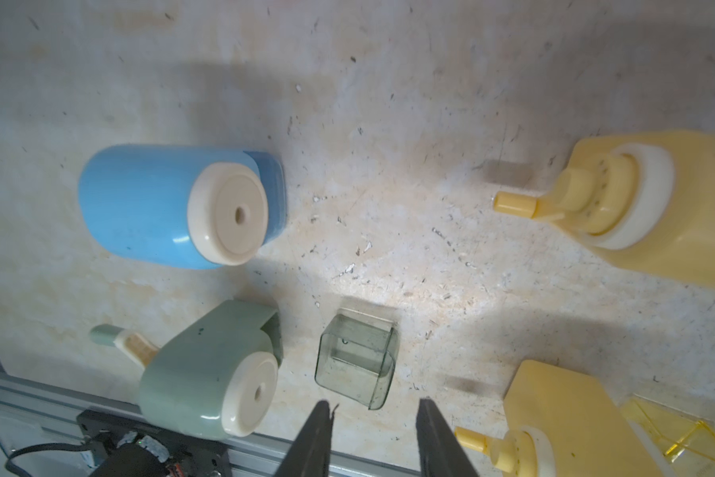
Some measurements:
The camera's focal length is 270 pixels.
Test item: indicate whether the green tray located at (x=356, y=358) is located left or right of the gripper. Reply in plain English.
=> The lateral correction needed for the green tray is to the left.
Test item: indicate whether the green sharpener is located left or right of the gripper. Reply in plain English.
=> The lateral correction needed for the green sharpener is to the left.
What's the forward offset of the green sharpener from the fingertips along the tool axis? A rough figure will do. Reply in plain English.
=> Looking down the gripper's axis, the fingertips are behind the green sharpener by 5 centimeters.
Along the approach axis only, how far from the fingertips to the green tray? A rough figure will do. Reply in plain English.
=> The axial distance from the jaws to the green tray is 10 centimeters.
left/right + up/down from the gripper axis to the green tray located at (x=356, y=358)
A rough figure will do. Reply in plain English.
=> The alignment correction needed for the green tray located at (x=356, y=358) in the tool frame is 2 centimeters left and 9 centimeters down.
